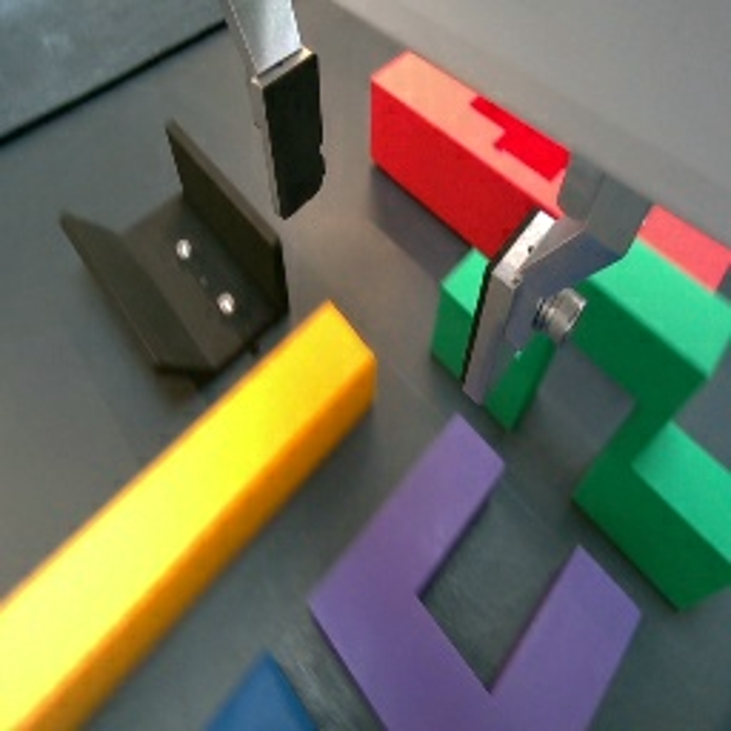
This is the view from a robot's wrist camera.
Between pixel x=89, y=421 and pixel x=641, y=492, the one lying at greater depth is pixel x=89, y=421.
The camera depth at pixel x=623, y=575 is 0.220 meters.
The estimated depth of pixel x=207, y=69 from the camera is 0.415 meters.
From the lens, pixel x=418, y=312 is about 0.291 meters away.
The estimated distance from pixel x=89, y=421 to pixel x=227, y=418 is 0.100 meters.
Pixel x=227, y=418 is at a depth of 0.215 meters.
As the crow flies, pixel x=623, y=575 to pixel x=641, y=492 is 0.042 meters.
